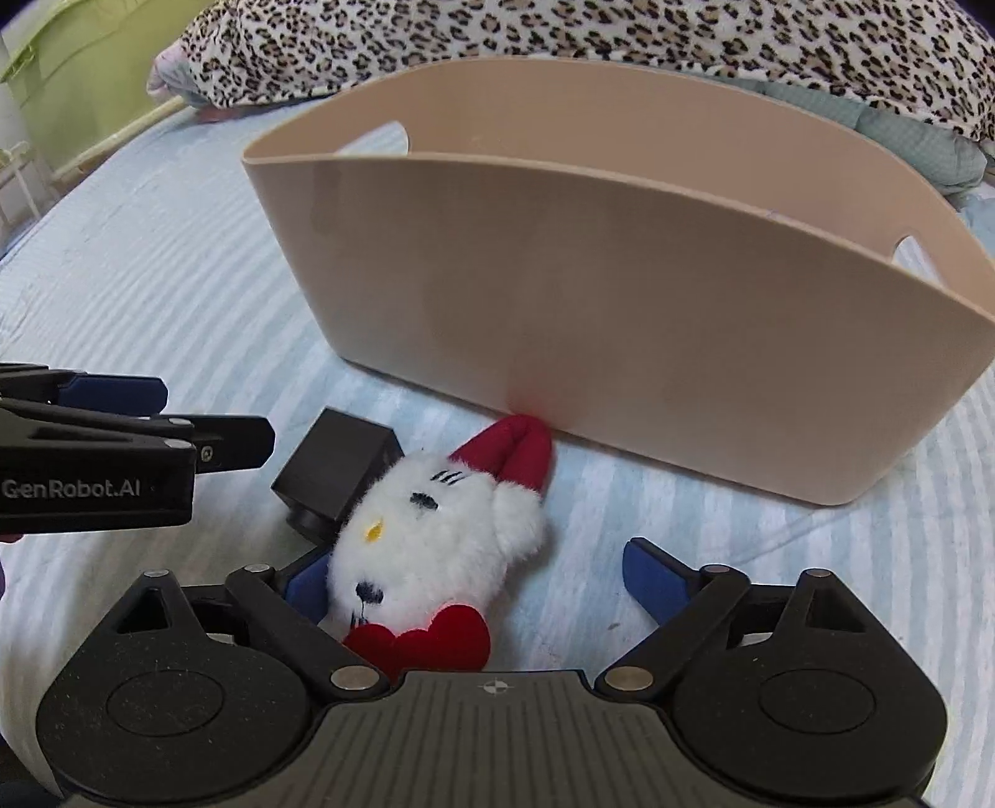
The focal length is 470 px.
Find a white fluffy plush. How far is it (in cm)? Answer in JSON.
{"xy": [405, 554], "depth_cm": 12.0}
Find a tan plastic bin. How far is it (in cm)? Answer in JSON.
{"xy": [651, 262], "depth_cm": 10.3}
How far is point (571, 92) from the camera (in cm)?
22.9
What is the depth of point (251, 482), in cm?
18.6
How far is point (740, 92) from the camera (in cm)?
18.5
